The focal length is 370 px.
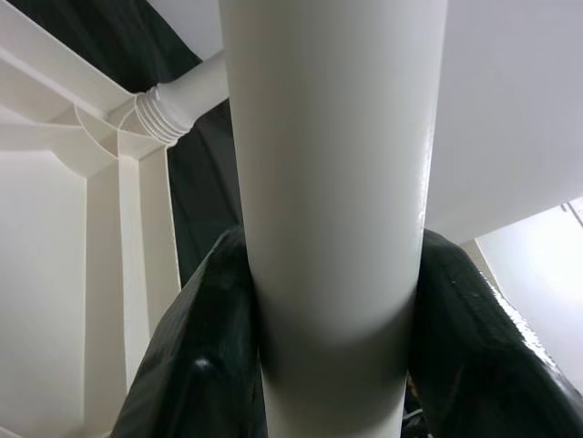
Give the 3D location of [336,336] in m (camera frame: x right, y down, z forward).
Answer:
(0.007, 0.020, 0.065)

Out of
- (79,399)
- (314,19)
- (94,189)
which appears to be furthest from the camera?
(94,189)

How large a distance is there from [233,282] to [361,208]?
0.026 meters

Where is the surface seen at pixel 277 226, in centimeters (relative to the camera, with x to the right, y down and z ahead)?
(-0.3, 0.1, 6.2)

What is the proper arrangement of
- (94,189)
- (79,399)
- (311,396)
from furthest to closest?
(94,189) → (79,399) → (311,396)

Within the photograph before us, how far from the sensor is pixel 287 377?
7.4 centimetres

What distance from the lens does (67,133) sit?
11.57 inches

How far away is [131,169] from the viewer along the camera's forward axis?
35.9cm

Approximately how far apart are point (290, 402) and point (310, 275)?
0.110 ft

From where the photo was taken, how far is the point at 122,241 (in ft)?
0.945

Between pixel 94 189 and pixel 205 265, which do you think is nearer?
pixel 205 265

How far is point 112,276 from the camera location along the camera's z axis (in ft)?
0.886

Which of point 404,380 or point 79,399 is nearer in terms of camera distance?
point 404,380

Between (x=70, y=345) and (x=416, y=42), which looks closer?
(x=416, y=42)

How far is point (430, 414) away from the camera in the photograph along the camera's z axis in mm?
65

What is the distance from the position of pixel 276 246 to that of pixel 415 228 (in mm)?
24

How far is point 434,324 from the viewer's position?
0.209ft

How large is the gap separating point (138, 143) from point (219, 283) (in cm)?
34.7

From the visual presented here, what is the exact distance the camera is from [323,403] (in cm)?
7.4

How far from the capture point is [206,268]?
0.069 meters

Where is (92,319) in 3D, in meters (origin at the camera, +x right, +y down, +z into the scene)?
(-0.139, 0.068, 0.253)
